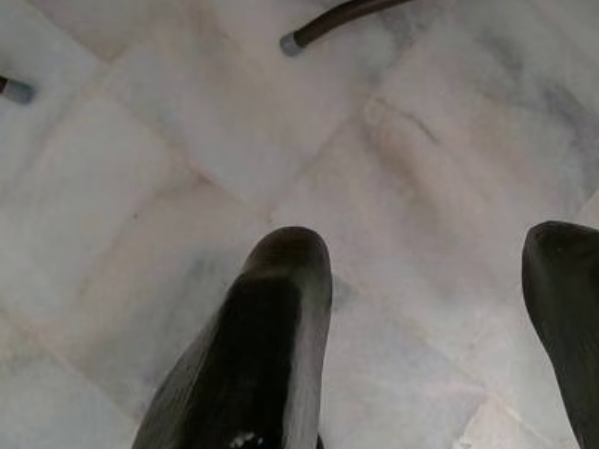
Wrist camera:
the depth at point 55,231? It's 738 millimeters away.
Tell me how far into the scene point 111,295 sits, measured from the camera. Its depth is about 713 millimeters.
Give the 3D distance separating point 111,295 and point 187,199. Estimated: 139 millimeters.
What is the distance between the camera and point 343,388? I'd say 657 millimeters.
Between point 343,388 and point 592,270, how far is it? It comes to 609 millimeters.
Distance of point 592,270 from the lens? I'd say 74 millimeters.
